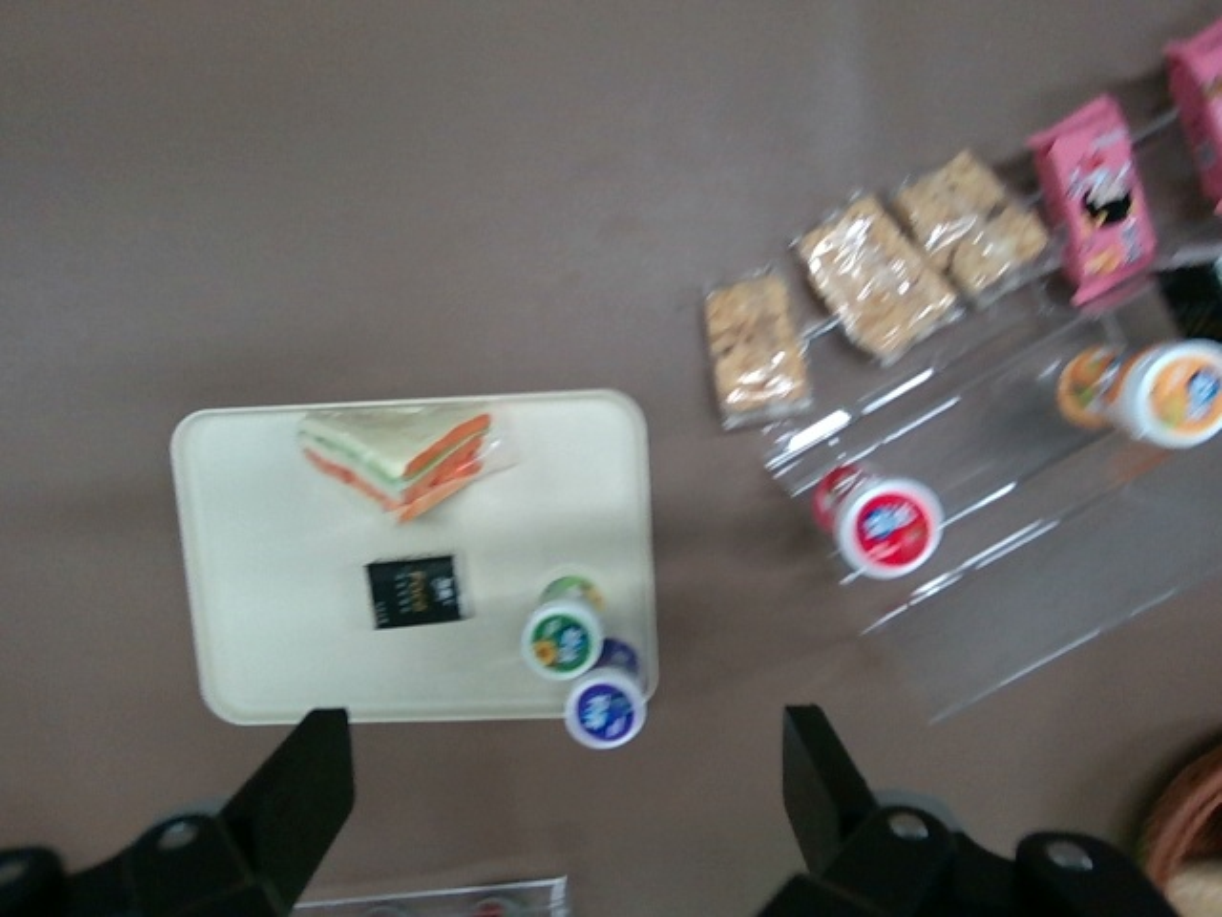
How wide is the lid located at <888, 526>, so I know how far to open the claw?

That'd be about 59 millimetres.

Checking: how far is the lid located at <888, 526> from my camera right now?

Approximately 412 millimetres.

